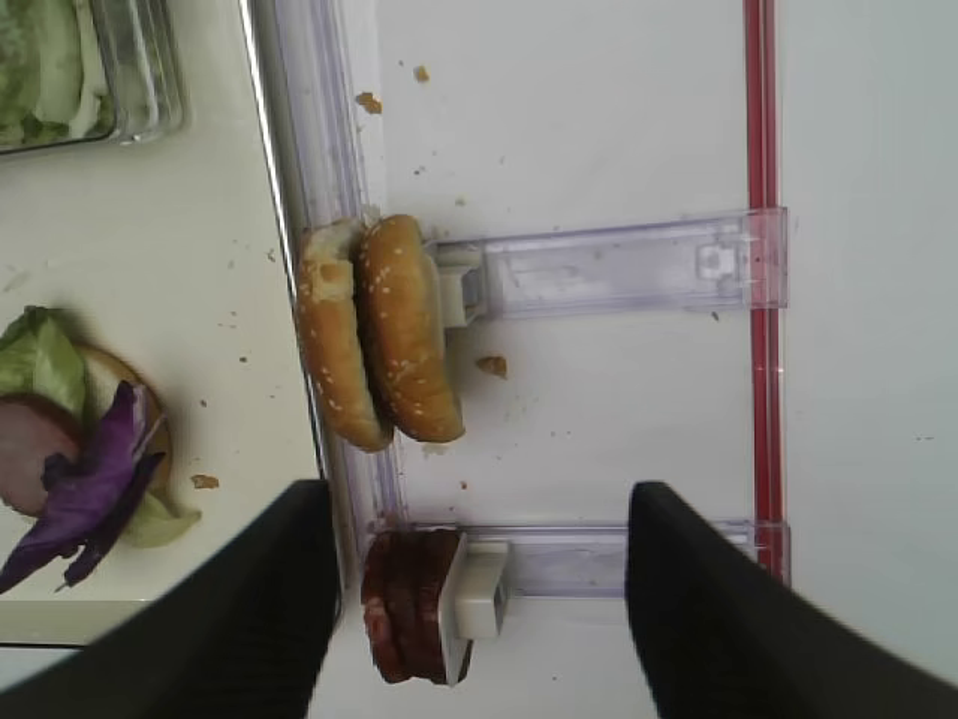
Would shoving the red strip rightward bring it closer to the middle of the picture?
no

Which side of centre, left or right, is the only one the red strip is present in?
right

